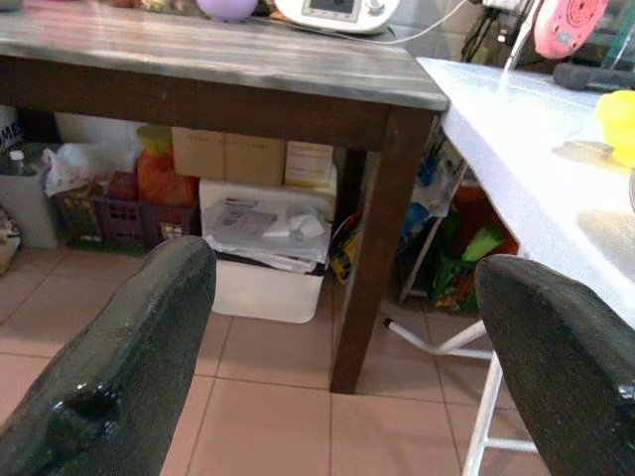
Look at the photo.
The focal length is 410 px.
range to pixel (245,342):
103 cm
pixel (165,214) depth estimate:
120 cm
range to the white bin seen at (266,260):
96 cm
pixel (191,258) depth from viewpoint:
9 cm
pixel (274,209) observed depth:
108 cm
